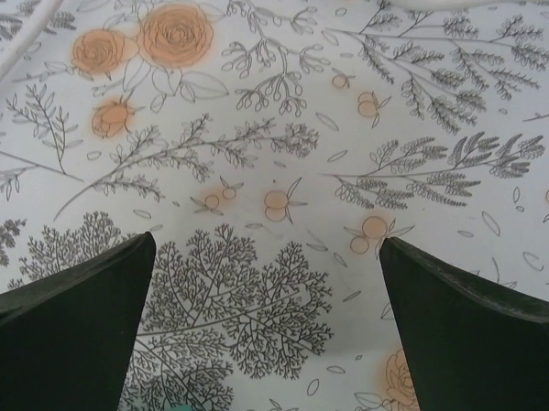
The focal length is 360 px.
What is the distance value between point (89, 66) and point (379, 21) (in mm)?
156

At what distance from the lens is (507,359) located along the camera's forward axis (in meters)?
0.07

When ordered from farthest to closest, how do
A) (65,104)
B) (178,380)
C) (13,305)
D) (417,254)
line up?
(65,104)
(178,380)
(417,254)
(13,305)

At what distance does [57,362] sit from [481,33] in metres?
0.23

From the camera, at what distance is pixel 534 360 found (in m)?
0.06

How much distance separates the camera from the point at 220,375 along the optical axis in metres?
0.16

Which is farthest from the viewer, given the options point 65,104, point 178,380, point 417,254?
point 65,104

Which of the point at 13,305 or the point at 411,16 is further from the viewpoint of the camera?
the point at 411,16

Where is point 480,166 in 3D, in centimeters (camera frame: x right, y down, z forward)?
(10.2, -1.9, 17.7)

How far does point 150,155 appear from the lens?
0.575ft

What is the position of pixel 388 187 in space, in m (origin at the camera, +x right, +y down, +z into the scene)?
(0.055, -0.009, 0.174)

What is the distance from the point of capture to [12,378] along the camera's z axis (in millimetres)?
69

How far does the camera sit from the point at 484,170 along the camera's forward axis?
176 mm

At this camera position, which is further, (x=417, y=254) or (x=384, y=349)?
(x=384, y=349)

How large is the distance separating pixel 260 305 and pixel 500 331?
10.5 cm

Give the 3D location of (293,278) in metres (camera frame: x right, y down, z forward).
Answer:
(0.009, 0.033, 0.165)

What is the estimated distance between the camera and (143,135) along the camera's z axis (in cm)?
17.7

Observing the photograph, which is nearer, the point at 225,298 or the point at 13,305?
the point at 13,305

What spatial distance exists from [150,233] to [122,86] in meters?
0.08

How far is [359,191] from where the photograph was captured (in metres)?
0.17

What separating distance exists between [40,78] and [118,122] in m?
0.05

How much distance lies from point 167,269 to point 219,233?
0.094ft

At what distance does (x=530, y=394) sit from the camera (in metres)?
0.07
